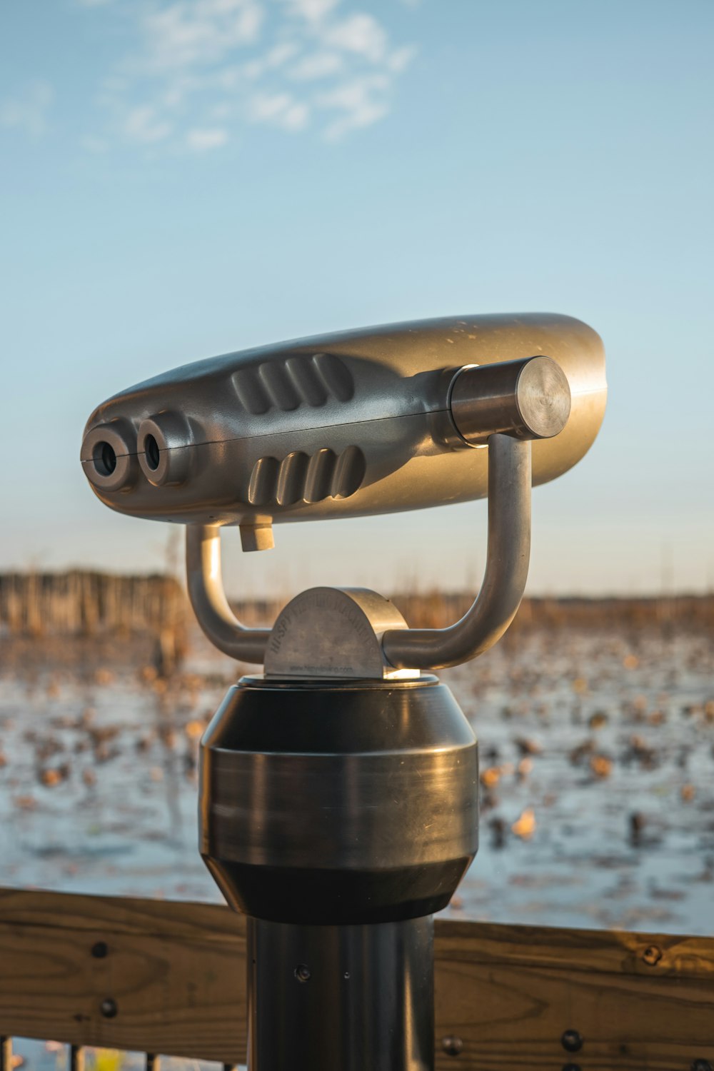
The range from the camera to pixel column 327, row 403 is 1.37 m.
Looking through the camera, the binocular lens housing is about 1.37 m away.
The cylindrical knob appears at a camera distance of 1.33 m.
The camera is separated from pixel column 222, row 785 by 1.37 m.
The distance separating the cylindrical knob located at column 510, row 400 and the binocular lens housing located at column 347, row 420 is roughly 0.14 m.
